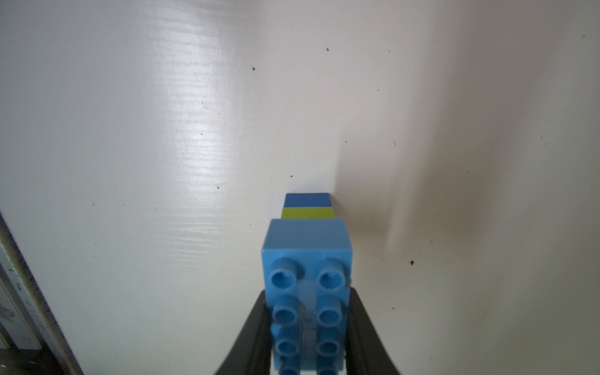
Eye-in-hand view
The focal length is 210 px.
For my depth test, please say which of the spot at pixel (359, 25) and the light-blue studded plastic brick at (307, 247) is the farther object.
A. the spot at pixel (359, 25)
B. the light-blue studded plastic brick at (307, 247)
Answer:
A. the spot at pixel (359, 25)
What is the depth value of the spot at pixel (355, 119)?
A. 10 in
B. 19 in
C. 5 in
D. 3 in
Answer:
C. 5 in
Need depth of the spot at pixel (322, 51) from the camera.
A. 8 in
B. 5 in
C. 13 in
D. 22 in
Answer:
B. 5 in
